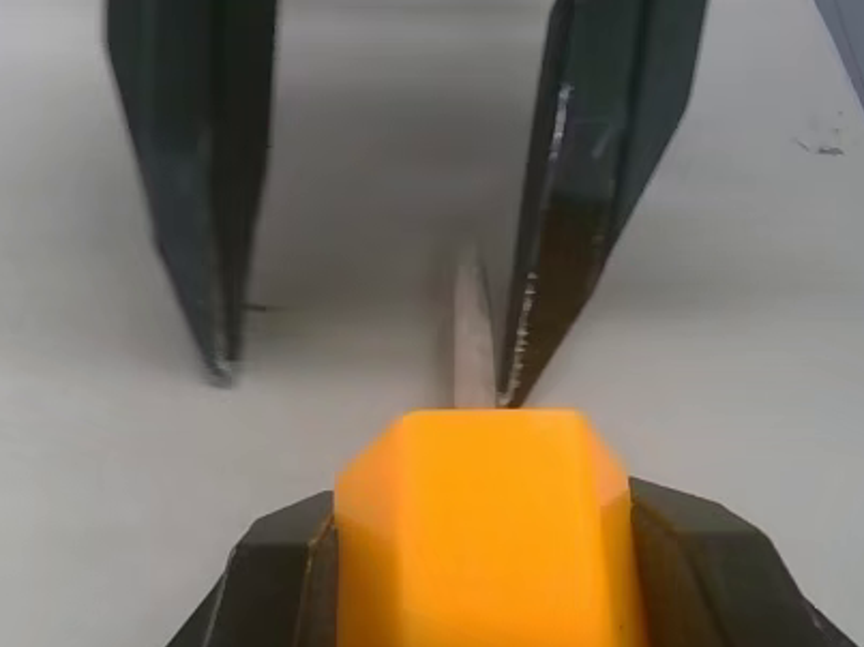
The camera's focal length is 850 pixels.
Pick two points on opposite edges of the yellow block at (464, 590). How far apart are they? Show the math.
Physical span ≈ 2.8 cm
Endpoints: (339, 590), (637, 590)
Span in pixels = 637 - 339 = 298 px
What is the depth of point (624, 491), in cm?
8.7
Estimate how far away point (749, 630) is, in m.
0.066
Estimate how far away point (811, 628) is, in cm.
6.6
